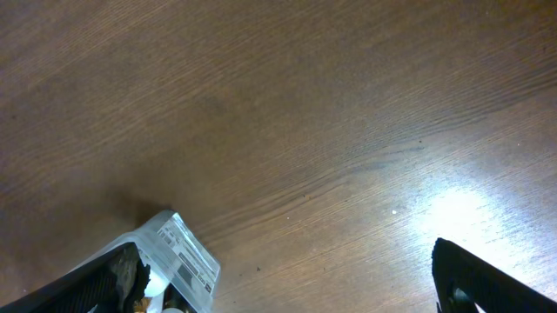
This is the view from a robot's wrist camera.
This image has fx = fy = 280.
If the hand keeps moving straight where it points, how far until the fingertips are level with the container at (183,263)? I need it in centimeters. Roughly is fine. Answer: 15 centimeters
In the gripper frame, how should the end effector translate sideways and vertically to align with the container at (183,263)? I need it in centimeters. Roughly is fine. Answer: 10 centimeters left and 15 centimeters down
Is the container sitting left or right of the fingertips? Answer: left
